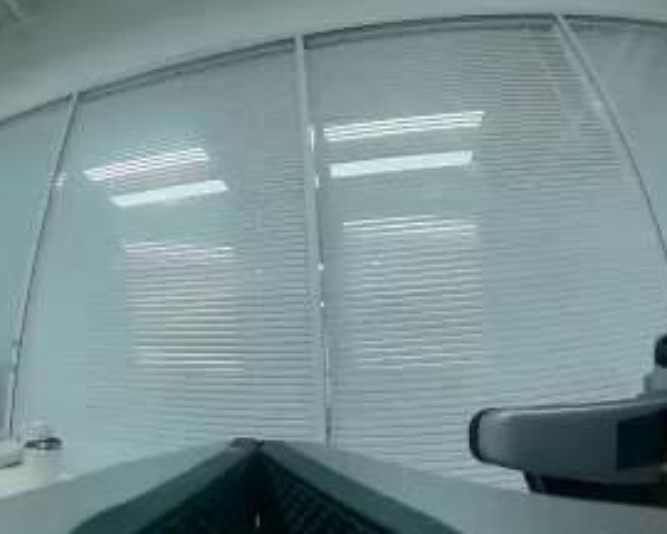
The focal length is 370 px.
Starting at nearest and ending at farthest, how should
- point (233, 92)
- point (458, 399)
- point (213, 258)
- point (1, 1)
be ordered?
point (458, 399) → point (213, 258) → point (233, 92) → point (1, 1)

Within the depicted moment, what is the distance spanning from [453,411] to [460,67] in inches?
42.63

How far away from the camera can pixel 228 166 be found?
117.8cm

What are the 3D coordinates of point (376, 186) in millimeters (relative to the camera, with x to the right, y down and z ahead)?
(132, -239, 1115)

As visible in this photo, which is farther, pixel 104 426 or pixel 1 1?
pixel 1 1

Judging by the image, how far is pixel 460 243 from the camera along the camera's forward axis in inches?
41.64

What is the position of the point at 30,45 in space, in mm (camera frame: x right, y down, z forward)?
(-1651, -1284, 1474)

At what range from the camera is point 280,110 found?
1215 millimetres

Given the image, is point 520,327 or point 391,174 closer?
point 520,327

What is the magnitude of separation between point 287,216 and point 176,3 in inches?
48.46

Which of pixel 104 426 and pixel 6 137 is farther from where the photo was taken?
pixel 6 137

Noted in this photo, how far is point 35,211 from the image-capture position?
1195 millimetres

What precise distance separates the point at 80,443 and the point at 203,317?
2.019 ft

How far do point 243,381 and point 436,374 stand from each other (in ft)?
1.717

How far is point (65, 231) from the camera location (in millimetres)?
1166

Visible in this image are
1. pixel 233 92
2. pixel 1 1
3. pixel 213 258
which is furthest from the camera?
pixel 1 1

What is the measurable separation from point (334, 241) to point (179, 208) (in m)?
0.530

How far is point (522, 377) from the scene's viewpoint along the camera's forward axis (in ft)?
3.149

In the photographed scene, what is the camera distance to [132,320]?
106.9 centimetres

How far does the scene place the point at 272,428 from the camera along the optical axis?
965 millimetres

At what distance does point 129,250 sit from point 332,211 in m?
0.690

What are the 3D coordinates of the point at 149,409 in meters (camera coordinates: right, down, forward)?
(-0.542, 0.440, 0.996)

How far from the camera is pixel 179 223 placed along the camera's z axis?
1.139 meters
